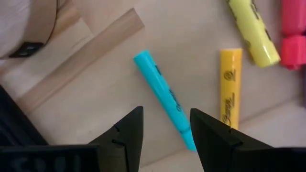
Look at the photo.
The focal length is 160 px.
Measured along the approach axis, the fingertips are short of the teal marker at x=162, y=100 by 4.8 centimetres.
